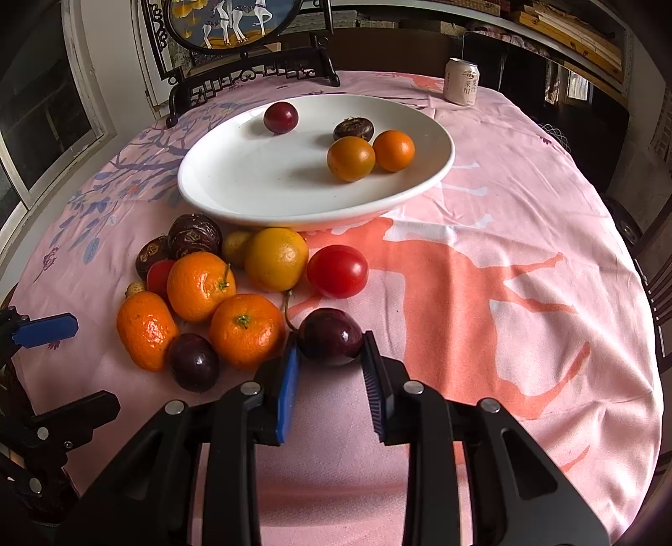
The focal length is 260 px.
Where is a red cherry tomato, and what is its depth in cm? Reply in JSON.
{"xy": [337, 270], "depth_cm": 13.2}
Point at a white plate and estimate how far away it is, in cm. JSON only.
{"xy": [246, 175], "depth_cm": 22.2}
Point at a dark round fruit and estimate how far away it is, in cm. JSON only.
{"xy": [192, 357], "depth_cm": 10.4}
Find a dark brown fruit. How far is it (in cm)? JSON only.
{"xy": [360, 127], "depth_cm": 21.9}
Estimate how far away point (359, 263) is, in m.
0.132
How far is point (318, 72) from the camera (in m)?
0.462
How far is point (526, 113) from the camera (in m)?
1.470
